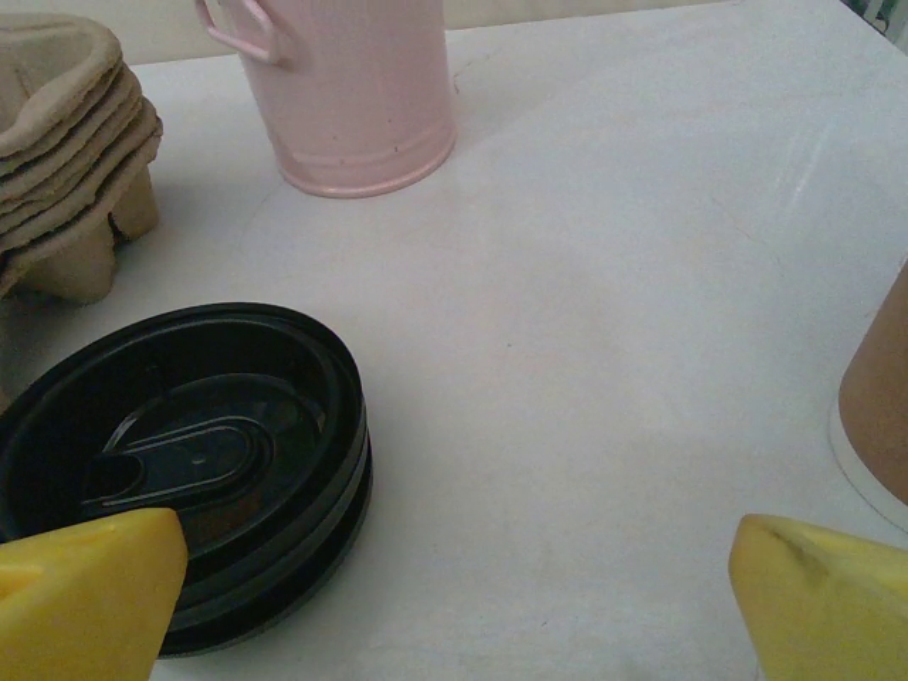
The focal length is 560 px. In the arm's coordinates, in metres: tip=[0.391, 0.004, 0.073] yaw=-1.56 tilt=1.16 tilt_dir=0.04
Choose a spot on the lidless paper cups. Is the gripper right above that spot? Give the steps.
Lidless paper cups: pixel (881, 412)
Going straight down, the gripper lands at: (475, 626)
Error right in the image ≈ 0.103 m
Error up in the image ≈ 0.041 m
Image right, in the arm's axes = (cos(yaw), sin(yaw)) = (cos(-1.56), sin(-1.56)) = (0.011, -1.000)
Image up, in the arm's axes = (-sin(yaw), cos(yaw)) = (1.000, 0.011)
Move = error right × image right + error up × image up = 0.103 × (0.011, -1.000) + 0.041 × (1.000, 0.011) = (0.042, -0.103) m
Goal = tip + move = (0.391, 0.004) + (0.042, -0.103) = (0.433, -0.099) m
Distance to move = √(0.042² + (-0.103)²) = 0.111 m
Lined up (within 0.02 m)? 0.111 ≥ 0.02, so no
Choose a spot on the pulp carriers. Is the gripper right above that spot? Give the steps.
Pulp carriers: pixel (64, 128)
Going straight down, the gripper lands at: (475, 626)
Error right in the image ≈ -0.127 m
Error up in the image ≈ 0.132 m
Image right, in the arm's axes = (cos(yaw), sin(yaw)) = (cos(-1.56), sin(-1.56)) = (0.011, -1.000)
Image up, in the arm's axes = (-sin(yaw), cos(yaw)) = (1.000, 0.011)
Move = error right × image right + error up × image up = -0.127 × (0.011, -1.000) + 0.132 × (1.000, 0.011) = (0.131, 0.128) m
Goal = tip + move = (0.391, 0.004) + (0.131, 0.128) = (0.522, 0.132) m
Distance to move = √(0.131² + 0.128²) = 0.183 m
Lined up (within 0.02 m)? 0.183 ≥ 0.02, so no
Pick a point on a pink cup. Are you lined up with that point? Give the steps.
Pink cup: pixel (355, 100)
Going straight down, the gripper lands at: (475, 626)
Error right in the image ≈ -0.042 m
Error up in the image ≈ 0.182 m
Image right, in the arm's axes = (cos(yaw), sin(yaw)) = (cos(-1.56), sin(-1.56)) = (0.011, -1.000)
Image up, in the arm's axes = (-sin(yaw), cos(yaw)) = (1.000, 0.011)
Move = error right × image right + error up × image up = -0.042 × (0.011, -1.000) + 0.182 × (1.000, 0.011) = (0.182, 0.044) m
Goal = tip + move = (0.391, 0.004) + (0.182, 0.044) = (0.573, 0.048) m
Distance to move = √(0.182² + 0.044²) = 0.187 m
Lined up (within 0.02 m)? 0.187 ≥ 0.02, so no
